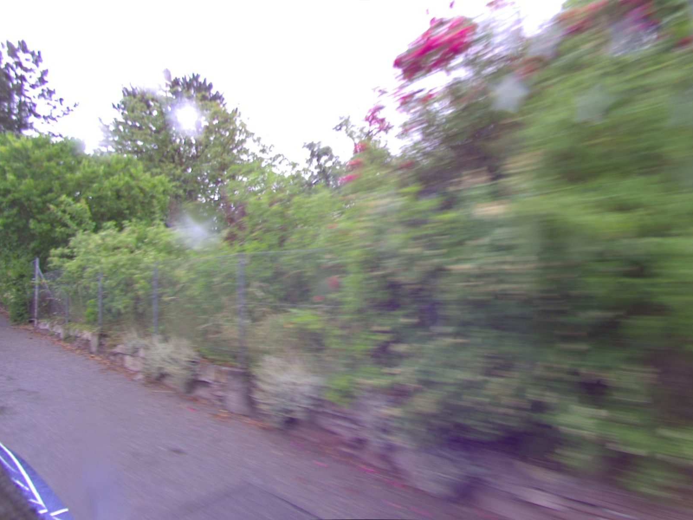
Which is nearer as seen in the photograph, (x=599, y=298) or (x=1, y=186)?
(x=599, y=298)

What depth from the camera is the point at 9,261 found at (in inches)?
492

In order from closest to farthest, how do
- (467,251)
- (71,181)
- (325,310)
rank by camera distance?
(467,251) < (325,310) < (71,181)

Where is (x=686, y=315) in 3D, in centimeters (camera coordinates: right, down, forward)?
(155, 25, 190)

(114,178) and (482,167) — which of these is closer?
(482,167)

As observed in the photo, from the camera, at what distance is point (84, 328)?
8204 mm

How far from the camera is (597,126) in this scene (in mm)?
2177

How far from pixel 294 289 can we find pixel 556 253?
403cm

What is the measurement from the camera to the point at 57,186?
11.5 m

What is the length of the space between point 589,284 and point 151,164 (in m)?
23.1

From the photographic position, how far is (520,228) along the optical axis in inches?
93.6

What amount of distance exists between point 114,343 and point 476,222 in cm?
1184

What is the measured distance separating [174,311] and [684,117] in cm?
592

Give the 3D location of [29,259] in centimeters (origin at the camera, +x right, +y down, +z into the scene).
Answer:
(-807, -2, 1147)

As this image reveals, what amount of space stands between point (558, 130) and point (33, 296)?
40.9 ft

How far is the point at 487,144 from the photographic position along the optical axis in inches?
136

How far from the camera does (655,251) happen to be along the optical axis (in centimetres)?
180

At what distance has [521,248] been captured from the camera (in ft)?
7.80

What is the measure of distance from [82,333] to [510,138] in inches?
317

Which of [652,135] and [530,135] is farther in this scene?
[530,135]

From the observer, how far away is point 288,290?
5834mm

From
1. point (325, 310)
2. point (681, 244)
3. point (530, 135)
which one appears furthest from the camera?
point (325, 310)

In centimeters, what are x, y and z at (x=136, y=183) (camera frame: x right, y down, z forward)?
(-575, -203, 1215)
